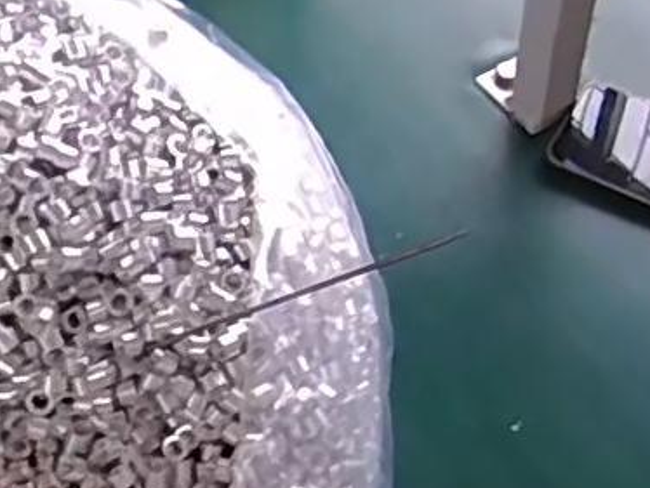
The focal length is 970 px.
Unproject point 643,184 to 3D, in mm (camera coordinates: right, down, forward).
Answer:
(188, -35, 559)

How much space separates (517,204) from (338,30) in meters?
0.190

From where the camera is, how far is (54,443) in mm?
462

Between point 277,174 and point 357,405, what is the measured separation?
11.9 cm

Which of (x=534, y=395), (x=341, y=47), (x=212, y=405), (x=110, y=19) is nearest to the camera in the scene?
(x=212, y=405)

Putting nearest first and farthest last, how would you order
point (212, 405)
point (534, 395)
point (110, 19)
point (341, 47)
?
1. point (212, 405)
2. point (534, 395)
3. point (110, 19)
4. point (341, 47)

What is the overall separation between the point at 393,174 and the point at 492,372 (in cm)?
16.1

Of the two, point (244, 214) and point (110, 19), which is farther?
point (110, 19)

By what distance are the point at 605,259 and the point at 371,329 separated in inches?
5.73

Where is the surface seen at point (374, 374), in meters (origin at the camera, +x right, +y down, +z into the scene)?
(0.025, 0.066, 0.491)

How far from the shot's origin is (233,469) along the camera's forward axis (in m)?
0.440

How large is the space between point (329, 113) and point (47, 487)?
303mm

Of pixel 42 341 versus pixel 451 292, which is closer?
pixel 42 341

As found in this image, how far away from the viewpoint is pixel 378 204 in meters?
0.598

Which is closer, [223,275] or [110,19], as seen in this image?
[223,275]

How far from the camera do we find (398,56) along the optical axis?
0.657 meters

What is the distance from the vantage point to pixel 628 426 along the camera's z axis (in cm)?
48.0

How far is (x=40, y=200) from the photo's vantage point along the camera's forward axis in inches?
18.11

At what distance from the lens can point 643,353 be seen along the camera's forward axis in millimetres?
510

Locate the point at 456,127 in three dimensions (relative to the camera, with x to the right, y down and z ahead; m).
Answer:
(0.084, -0.074, 0.619)

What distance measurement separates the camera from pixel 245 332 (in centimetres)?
44.7

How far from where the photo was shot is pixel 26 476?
451 mm

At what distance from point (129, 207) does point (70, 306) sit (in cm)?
5.3
